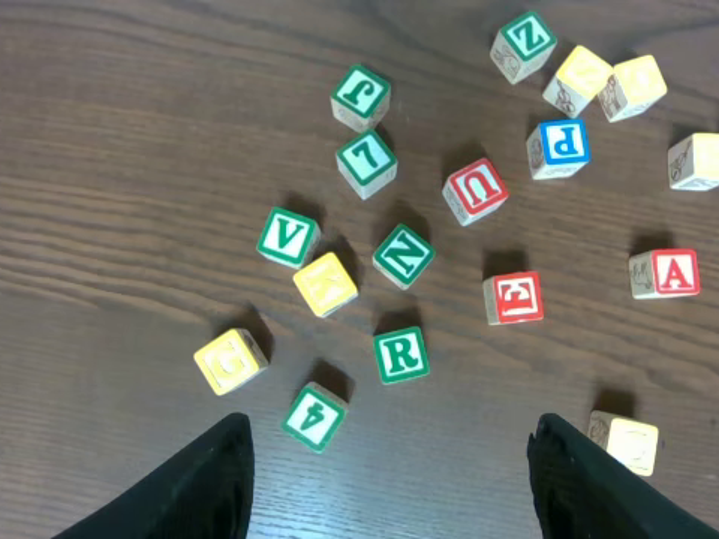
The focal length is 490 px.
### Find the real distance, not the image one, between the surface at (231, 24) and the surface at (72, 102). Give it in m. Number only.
0.127

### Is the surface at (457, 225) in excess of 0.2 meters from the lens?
Yes.

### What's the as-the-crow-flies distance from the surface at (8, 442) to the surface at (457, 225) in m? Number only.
0.329

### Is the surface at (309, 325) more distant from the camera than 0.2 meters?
Yes.

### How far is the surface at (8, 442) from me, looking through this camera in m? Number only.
0.327

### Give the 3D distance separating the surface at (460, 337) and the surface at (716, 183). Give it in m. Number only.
0.203

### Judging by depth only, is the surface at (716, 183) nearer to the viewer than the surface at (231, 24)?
Yes.

